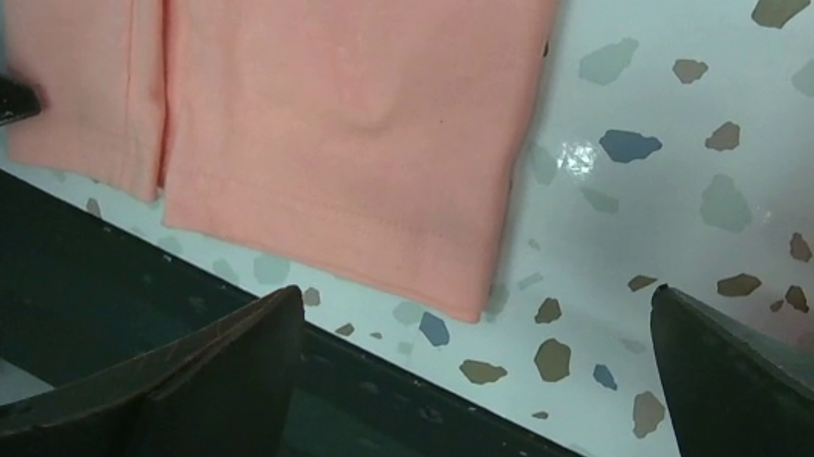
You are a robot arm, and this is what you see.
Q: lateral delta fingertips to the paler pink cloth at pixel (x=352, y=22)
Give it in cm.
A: left 5 cm
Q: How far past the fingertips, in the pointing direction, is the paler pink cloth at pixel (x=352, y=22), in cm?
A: around 12 cm
